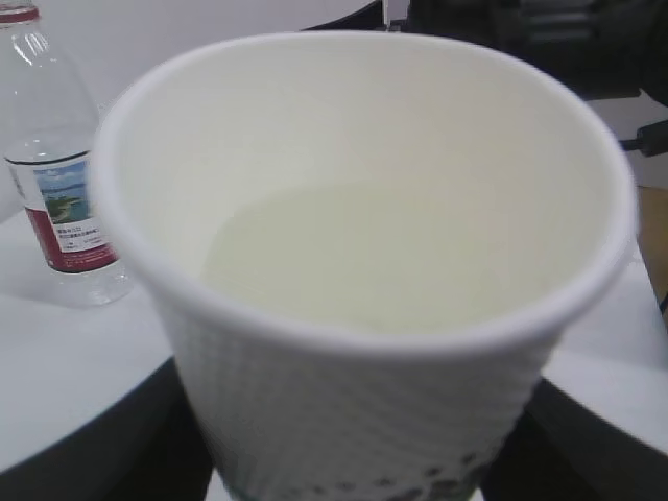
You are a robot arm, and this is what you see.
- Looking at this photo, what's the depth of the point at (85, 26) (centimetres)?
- In this image, the depth of the point at (85, 26) is roughly 56.0 cm.
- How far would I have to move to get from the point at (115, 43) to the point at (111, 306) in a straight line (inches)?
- The distance of the point at (115, 43) from the point at (111, 306) is about 13.7 in.
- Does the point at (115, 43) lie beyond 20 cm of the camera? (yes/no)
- yes
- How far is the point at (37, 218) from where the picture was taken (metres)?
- Looking through the camera, the point at (37, 218) is about 0.358 m away.
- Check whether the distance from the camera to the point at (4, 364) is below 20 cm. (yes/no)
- no
